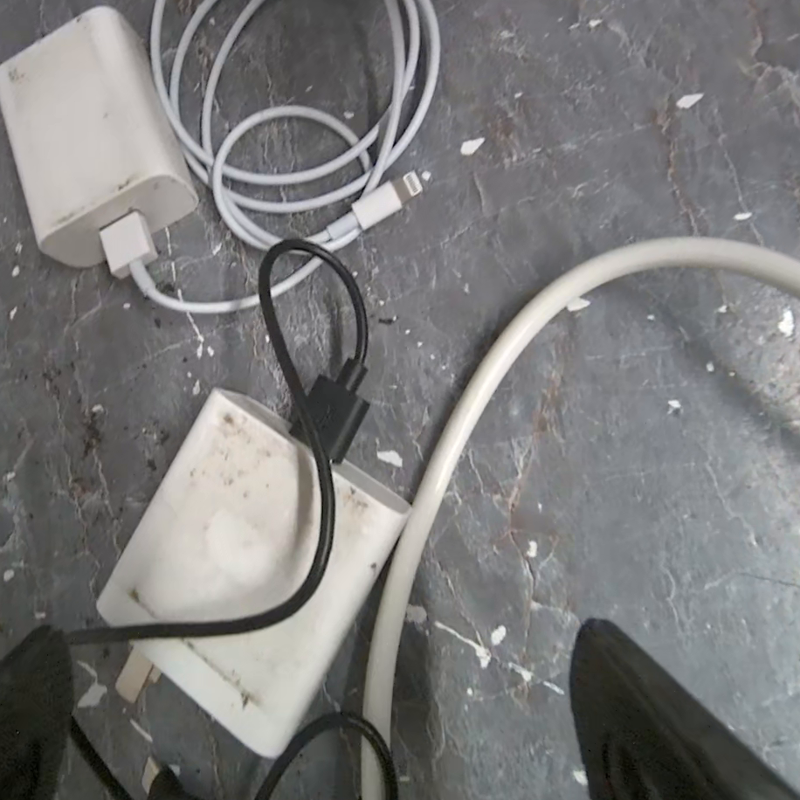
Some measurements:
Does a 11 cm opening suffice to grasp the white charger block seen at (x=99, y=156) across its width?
Yes.

